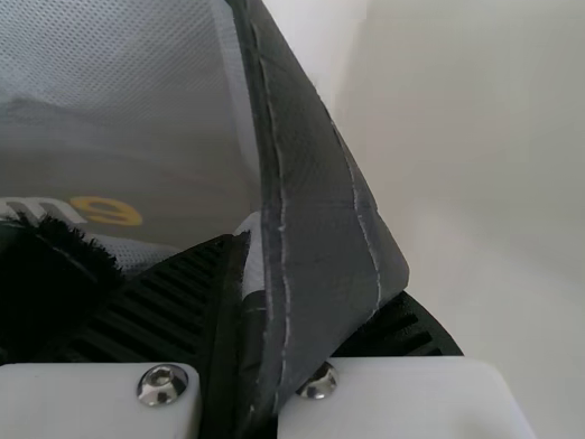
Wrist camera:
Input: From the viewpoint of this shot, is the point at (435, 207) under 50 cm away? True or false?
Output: true
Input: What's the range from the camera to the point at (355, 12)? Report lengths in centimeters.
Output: I'd estimate 40 cm.
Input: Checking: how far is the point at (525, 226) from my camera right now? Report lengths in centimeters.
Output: Maybe 25 cm.
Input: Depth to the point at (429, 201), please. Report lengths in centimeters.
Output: About 34 cm from the camera.
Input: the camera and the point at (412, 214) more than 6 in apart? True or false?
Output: true
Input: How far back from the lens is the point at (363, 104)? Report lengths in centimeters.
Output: Close to 43 cm.
